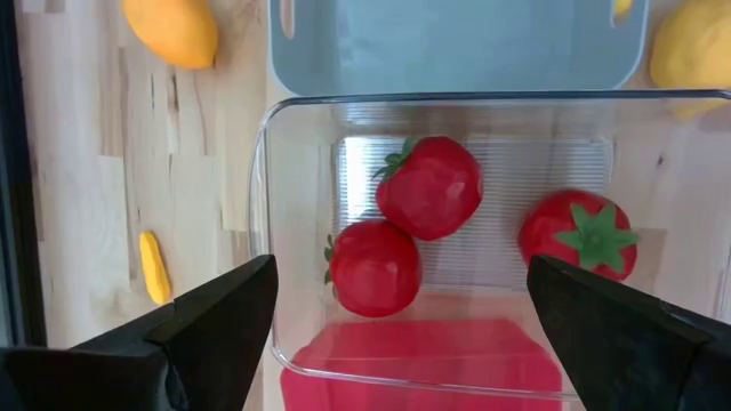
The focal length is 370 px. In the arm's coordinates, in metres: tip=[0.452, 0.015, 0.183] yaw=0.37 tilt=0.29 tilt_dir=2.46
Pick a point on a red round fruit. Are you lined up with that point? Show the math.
Red round fruit: at (374, 262)
Going straight down, the gripper lands at: (415, 221)
Offset right in the picture ≈ -0.026 m
Offset up in the picture ≈ -0.025 m
Picture right, in the arm's axes = (cos(yaw), sin(yaw)) = (cos(0.37), sin(0.37)) = (0.932, 0.362)
Picture up, in the arm's axes = (-sin(yaw), cos(yaw)) = (-0.362, 0.932)
Move = offset right × picture right + offset up × picture up = -0.026 × (0.932, 0.362) + (-0.025) × (-0.362, 0.932) = (-0.015, -0.033) m
New position = tip + move = (0.452, 0.015) + (-0.015, -0.033) = (0.437, -0.018) m
Distance to move = √((-0.015)² + (-0.033)²) = 0.036 m
Lined up (within 0.02 m)? 0.036 ≥ 0.02, so no
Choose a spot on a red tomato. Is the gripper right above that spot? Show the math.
Red tomato: at (430, 187)
Going straight down, the gripper lands at: (415, 221)
Offset right in the picture ≈ 0.008 m
Offset up in the picture ≈ 0.021 m
Picture right, in the arm's axes = (cos(yaw), sin(yaw)) = (cos(0.37), sin(0.37)) = (0.932, 0.362)
Picture up, in the arm's axes = (-sin(yaw), cos(yaw)) = (-0.362, 0.932)
Move = offset right × picture right + offset up × picture up = 0.008 × (0.932, 0.362) + 0.021 × (-0.362, 0.932) = (0.000, 0.022) m
New position = tip + move = (0.452, 0.015) + (0.000, 0.022) = (0.452, 0.037) m
Distance to move = √(0.000² + 0.022²) = 0.022 m
Lined up (within 0.02 m)? 0.022 ≥ 0.02, so no
